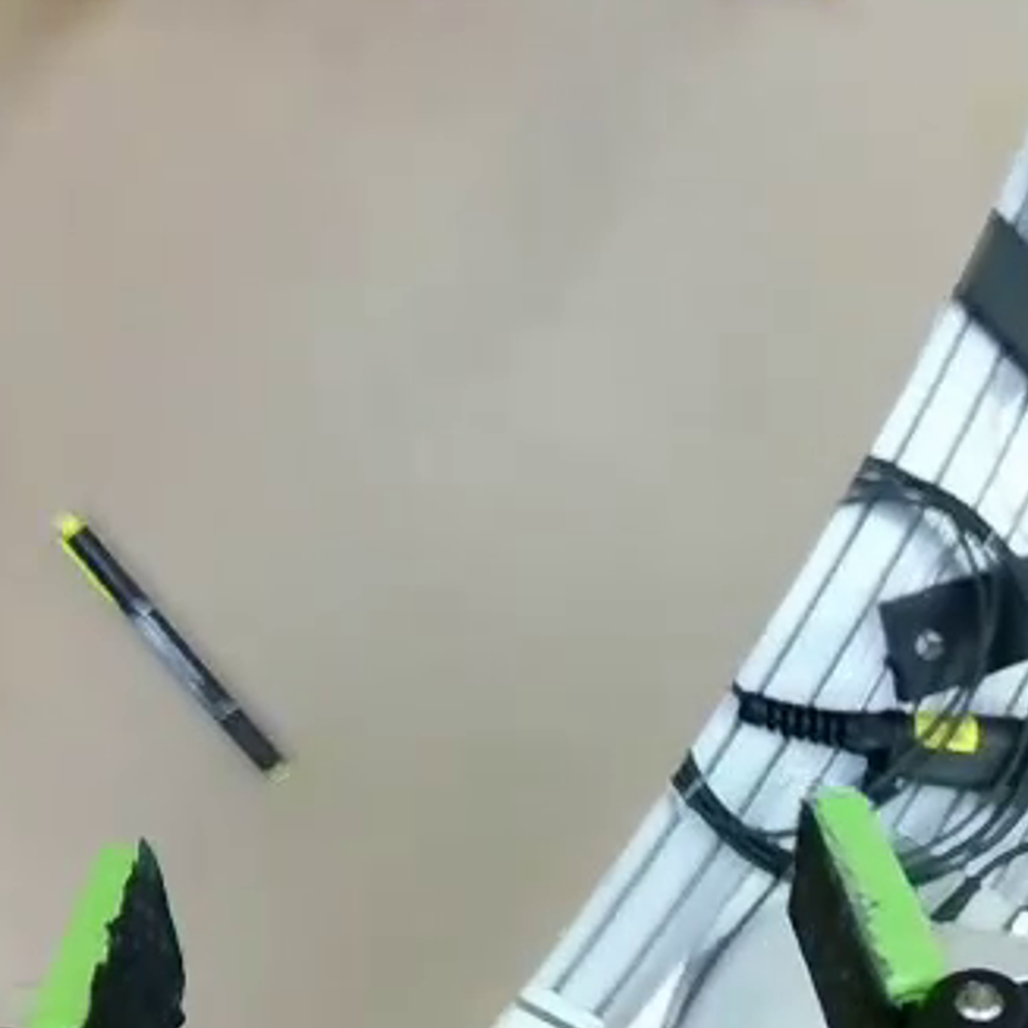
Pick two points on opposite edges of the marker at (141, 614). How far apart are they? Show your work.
Physical size ≈ 13.2 cm
Opposite edges: (61, 519), (276, 774)
Size in the image = √((276 − 61)² + (774 − 519)²) = 334 px
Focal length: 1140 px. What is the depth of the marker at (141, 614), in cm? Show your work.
Distance = focal length × physical size / size in the image = 1140 × 13.2 / 334 = 45.1 cm
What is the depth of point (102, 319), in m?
0.45
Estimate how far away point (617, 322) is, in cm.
45.9
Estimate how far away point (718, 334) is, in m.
0.46
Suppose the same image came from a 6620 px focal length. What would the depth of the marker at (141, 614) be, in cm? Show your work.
Distance = focal length × physical size / size in the image = 6620 × 13.2 / 334 = 261.6 cm
